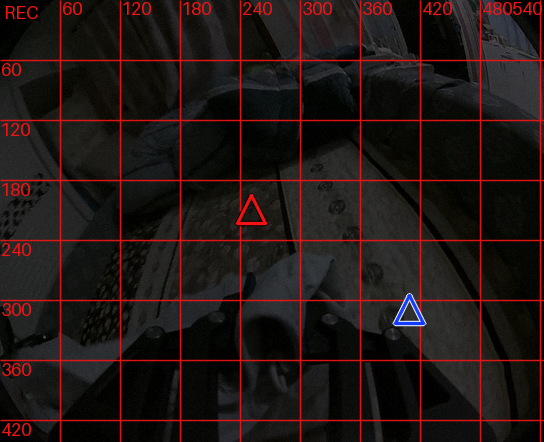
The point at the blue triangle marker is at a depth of 10.6 inches.
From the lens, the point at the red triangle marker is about 25.2 inches away.
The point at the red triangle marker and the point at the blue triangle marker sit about 19.9 inches from each other.
